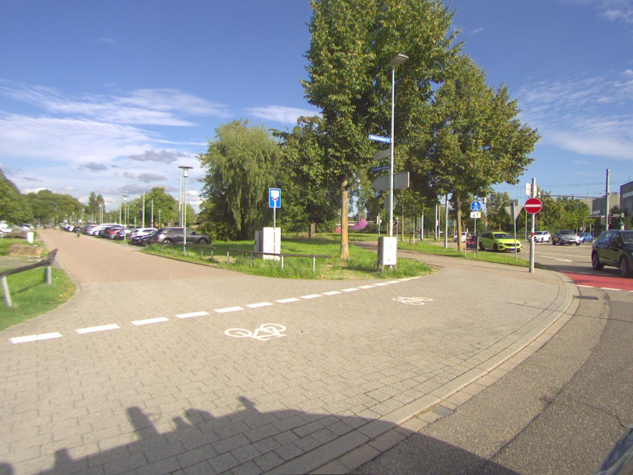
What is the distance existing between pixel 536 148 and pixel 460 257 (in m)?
7.80

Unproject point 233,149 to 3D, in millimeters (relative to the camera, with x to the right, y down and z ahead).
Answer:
(-7026, -7196, 33385)

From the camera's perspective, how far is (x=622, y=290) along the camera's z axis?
10.3 meters

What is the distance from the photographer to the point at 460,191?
22812 millimetres

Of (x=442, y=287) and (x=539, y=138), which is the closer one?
(x=442, y=287)

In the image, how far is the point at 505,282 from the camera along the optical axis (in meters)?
11.5

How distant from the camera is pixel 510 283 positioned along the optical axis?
37.0 feet

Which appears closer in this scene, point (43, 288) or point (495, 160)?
point (43, 288)

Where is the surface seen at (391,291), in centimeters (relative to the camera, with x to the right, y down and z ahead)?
(180, 125, 941)

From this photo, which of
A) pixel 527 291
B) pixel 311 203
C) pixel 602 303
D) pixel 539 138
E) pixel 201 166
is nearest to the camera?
pixel 602 303

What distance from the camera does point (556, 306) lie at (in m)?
7.87

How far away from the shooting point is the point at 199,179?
43.2m

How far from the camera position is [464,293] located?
30.5 feet

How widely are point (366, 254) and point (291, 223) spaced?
47.4ft

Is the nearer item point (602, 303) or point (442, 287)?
point (602, 303)

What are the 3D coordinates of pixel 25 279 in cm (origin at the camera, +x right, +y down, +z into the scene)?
(-738, 102, 1019)

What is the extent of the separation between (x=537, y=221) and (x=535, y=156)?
61.3 metres

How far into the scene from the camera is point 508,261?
61.1 feet

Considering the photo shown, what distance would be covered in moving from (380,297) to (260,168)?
2890 centimetres

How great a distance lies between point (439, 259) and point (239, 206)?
21.8m

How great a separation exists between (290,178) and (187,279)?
5.70 metres

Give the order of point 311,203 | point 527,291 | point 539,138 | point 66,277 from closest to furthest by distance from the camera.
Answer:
1. point 527,291
2. point 66,277
3. point 539,138
4. point 311,203

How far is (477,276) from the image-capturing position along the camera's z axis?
12.6 m
